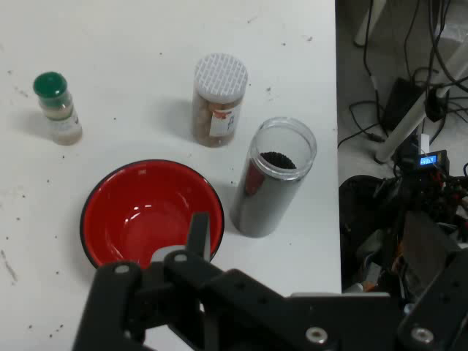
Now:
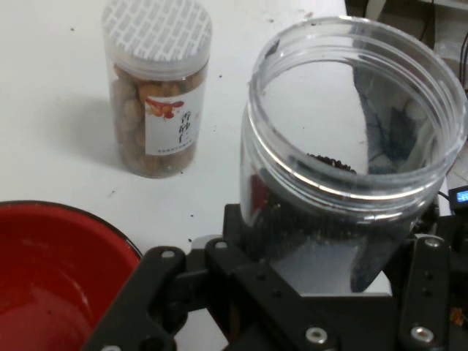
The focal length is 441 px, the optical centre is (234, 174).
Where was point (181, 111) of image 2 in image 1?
[230, 115]
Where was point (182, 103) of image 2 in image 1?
[230, 112]
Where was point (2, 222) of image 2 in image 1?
[148, 169]
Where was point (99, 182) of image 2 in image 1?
[182, 149]
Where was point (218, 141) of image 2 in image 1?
[247, 126]
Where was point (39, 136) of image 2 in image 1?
[149, 122]
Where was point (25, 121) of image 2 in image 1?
[140, 113]
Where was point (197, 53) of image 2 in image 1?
[240, 90]
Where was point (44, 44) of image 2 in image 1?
[146, 63]
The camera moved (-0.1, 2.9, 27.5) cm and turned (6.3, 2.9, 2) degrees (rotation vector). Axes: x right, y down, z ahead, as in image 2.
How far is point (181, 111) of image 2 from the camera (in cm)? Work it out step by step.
Same point in image 1: (230, 115)
Lens distortion: small
Without the rotation = (230, 115) rotated by (-6.3, -2.9, -2) degrees = (207, 164)
Parallax in y = 164 − 111 = 53 px
Pixels from centre = 164 − 174 = -10 px
Depth = (focal length × move down − pixels from centre × move ahead) / parallax = (441 × 2.9 − (-10) × 27.5) / 53 = (1278.9 − (-275)) / 53 = 1553.9 / 53 = 29.3 cm
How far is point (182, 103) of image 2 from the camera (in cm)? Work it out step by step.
Same point in image 1: (230, 112)
Lens distortion: small
Without the rotation = (230, 112) rotated by (-6.3, -2.9, -2) degrees = (206, 161)
Parallax in y = 161 − 103 = 58 px
Pixels from centre = 161 − 174 = -13 px
Depth = (focal length × move down − pixels from centre × move ahead) / parallax = (441 × 2.9 − (-13) × 27.5) / 58 = (1278.9 − (-357.5)) / 58 = 1636.4 / 58 = 28.2 cm
